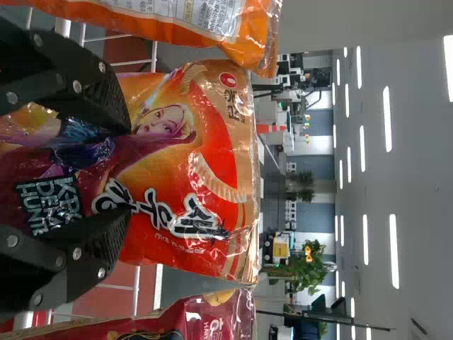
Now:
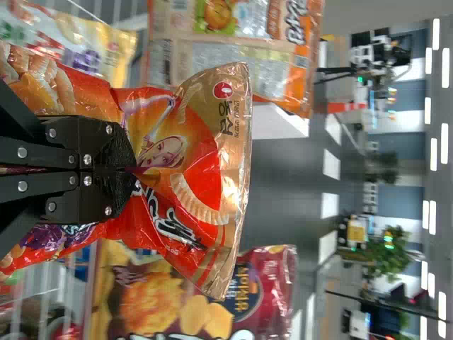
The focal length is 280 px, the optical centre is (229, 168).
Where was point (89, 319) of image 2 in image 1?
out of view
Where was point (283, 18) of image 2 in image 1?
out of view
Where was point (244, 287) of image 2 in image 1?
out of view
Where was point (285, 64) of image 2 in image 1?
out of view
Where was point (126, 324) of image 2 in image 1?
out of view
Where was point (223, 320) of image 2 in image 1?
out of view
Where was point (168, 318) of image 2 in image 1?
out of view
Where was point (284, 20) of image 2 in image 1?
out of view
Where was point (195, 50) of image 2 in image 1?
out of view
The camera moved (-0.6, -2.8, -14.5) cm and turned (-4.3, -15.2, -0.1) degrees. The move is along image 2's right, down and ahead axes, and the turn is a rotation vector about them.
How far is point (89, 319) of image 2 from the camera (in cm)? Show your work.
In image 1: out of view, so can't triangulate
Depth by eye ≈ 31.5 cm
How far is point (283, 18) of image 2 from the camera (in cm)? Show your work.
In image 1: out of view, so can't triangulate
Depth by eye ≈ 31.8 cm
